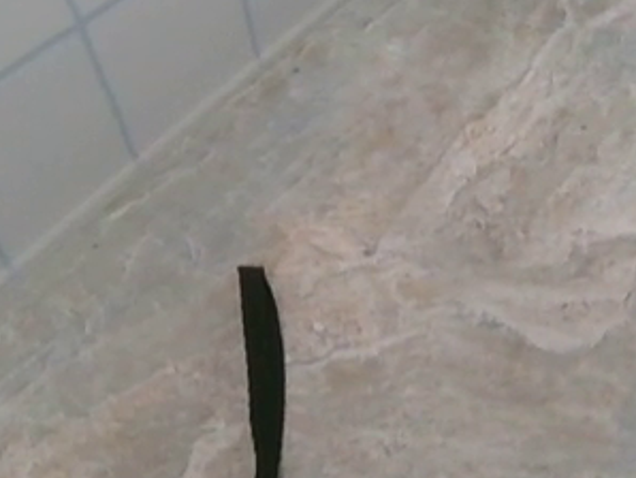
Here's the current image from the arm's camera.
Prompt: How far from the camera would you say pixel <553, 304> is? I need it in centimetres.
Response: 21.6 cm.

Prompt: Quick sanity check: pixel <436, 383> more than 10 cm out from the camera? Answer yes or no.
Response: Yes.

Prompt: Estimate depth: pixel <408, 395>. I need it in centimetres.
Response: 20.2 cm.

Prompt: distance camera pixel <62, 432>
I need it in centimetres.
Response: 21.1 cm.

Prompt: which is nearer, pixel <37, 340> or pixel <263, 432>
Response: Pixel <263, 432>.

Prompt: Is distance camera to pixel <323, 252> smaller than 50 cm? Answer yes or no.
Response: Yes.

